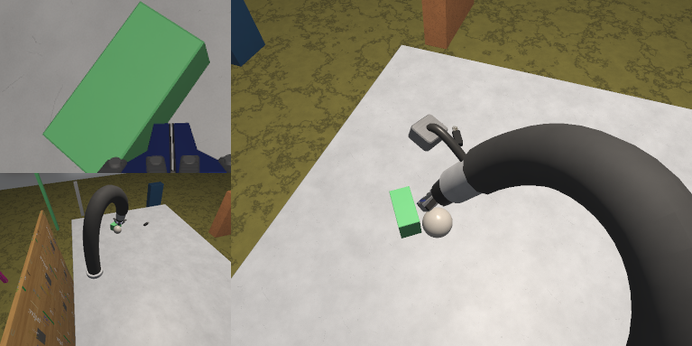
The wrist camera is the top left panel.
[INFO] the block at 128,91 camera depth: 16.7 centimeters
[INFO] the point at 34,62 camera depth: 24.0 centimeters
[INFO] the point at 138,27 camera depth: 17.0 centimeters
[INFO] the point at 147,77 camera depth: 16.5 centimeters
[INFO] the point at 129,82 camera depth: 16.7 centimeters
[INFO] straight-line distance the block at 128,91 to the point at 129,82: 0.4 centimeters
